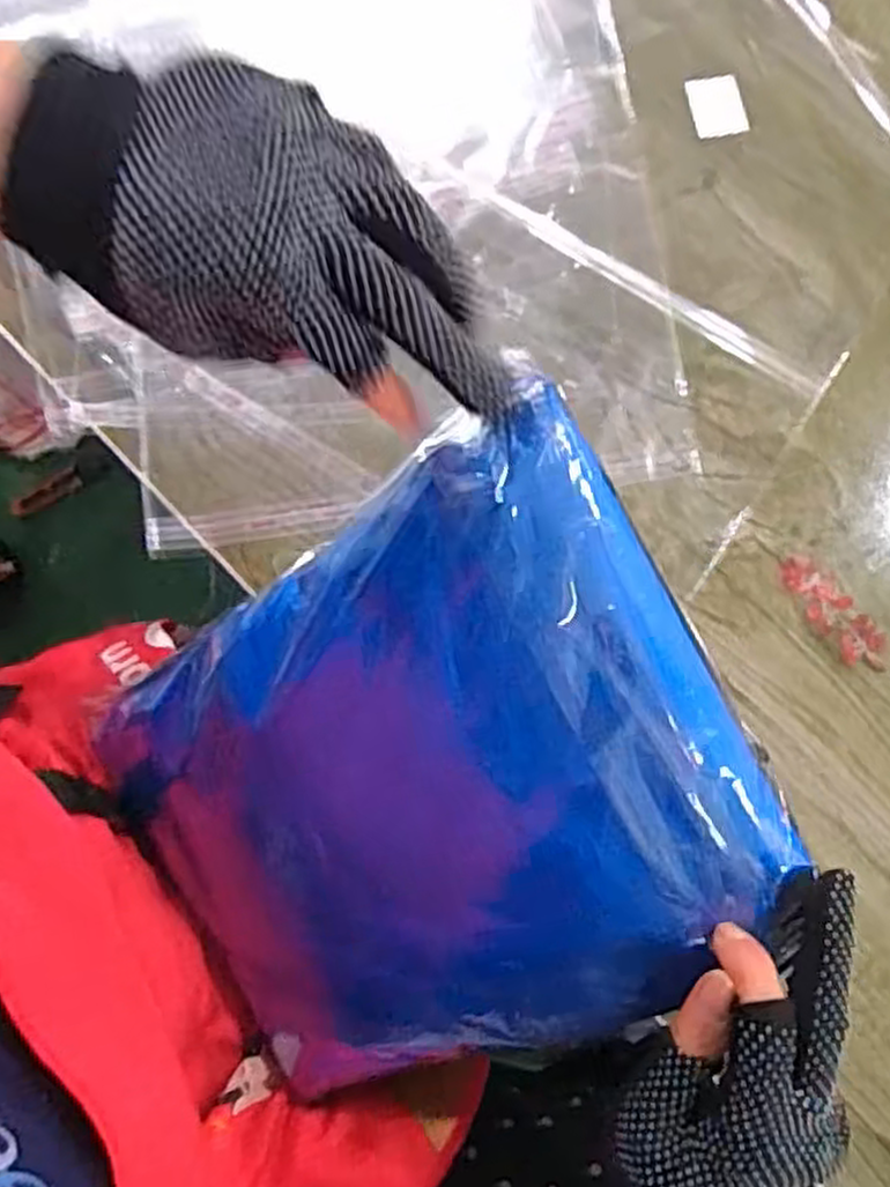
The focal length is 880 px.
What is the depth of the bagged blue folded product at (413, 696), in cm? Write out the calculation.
Edge pixels: (358, 512), (664, 1020)
Actual span ~ 26.4 cm
Span in the image = sqrt((664 - 358)**2 + (1020 - 512)**2) = 593 px
Distance from the camera = focal length * actual span / span in the image = 880 * 26.4 / 593 = 39.2 cm
